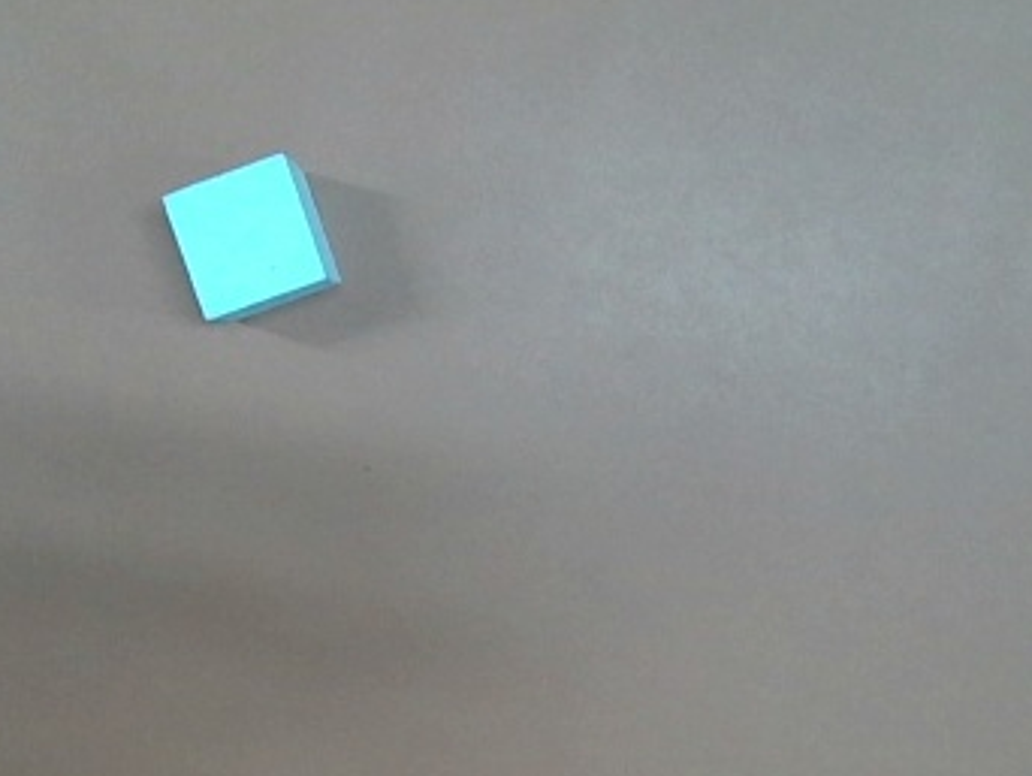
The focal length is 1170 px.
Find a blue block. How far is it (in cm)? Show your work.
Location: (245, 227)
Edges: (184, 262), (318, 215)
Size in pixels = √((318 - 184)² + (262 - 215)²) = 142 px
Actual size ≈ 6.4 cm
Distance from the camera = focal length × actual size / size in pixels = 1170 × 6.4 / 142 = 52.7 cm
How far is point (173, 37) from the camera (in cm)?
57.3
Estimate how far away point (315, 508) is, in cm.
60.5
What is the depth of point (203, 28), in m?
0.57
